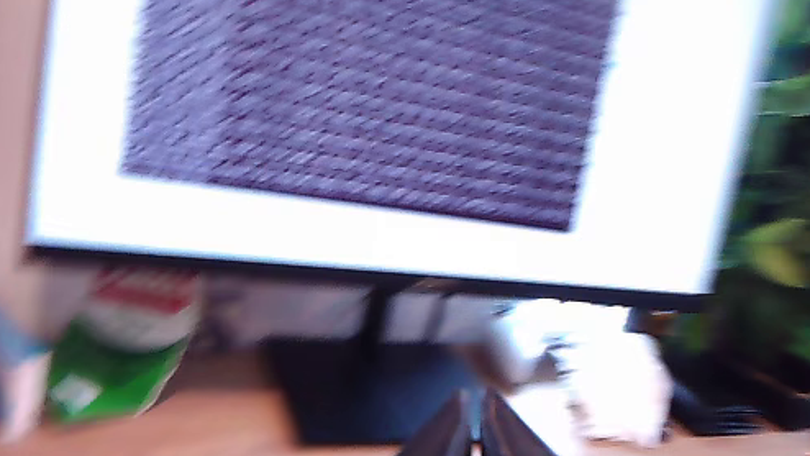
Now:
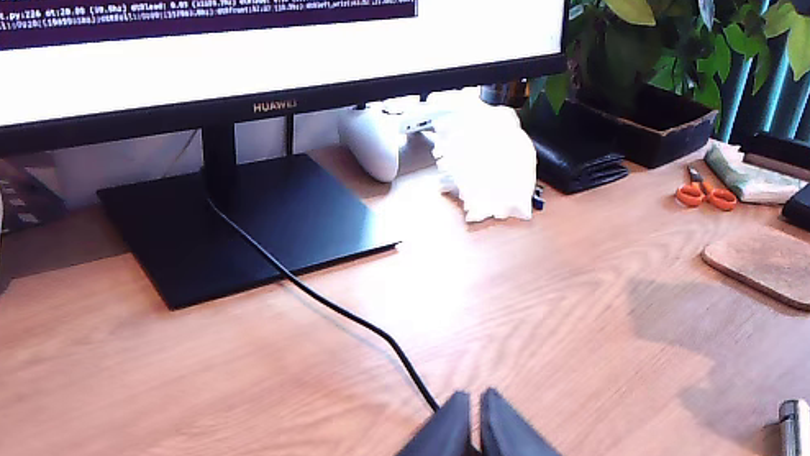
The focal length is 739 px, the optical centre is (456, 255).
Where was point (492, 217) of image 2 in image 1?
[615, 438]
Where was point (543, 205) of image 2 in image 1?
[670, 439]
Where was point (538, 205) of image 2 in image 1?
[665, 438]
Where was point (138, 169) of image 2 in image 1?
[303, 325]
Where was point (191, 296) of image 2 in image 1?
[321, 437]
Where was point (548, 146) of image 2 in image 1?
[682, 384]
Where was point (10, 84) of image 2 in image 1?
[237, 223]
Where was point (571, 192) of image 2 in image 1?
[700, 434]
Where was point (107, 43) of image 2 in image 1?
[314, 202]
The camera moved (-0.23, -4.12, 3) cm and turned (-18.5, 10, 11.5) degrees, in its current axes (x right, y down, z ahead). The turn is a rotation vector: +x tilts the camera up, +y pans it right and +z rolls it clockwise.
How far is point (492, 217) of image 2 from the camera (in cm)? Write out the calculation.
In image 1: (615, 438)
Lens distortion: small
Corrected for the turn = (615, 438) rotated by (18.5, -10, -11.5) degrees = (490, 174)
Shift in y = 174 - 217 = -43 px
Pixels from centre = 174 - 255 = -81 px
Depth = (focal length * move down - pixels from centre * move ahead) / shift = (739 * (-4.12) - (-81) * 3) / (-43) = (-3044.68 - (-243)) / (-43) = -2801.68 / (-43) = 65.2 cm
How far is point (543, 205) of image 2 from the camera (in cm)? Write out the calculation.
In image 1: (670, 439)
Lens distortion: small
Corrected for the turn = (670, 439) rotated by (18.5, -10, -11.5) degrees = (540, 164)
Shift in y = 164 - 205 = -41 px
Pixels from centre = 164 - 255 = -91 px
Depth = (focal length * move down - pixels from centre * move ahead) / shift = (739 * (-4.12) - (-91) * 3) / (-41) = (-3044.68 - (-273)) / (-41) = -2771.68 / (-41) = 67.6 cm
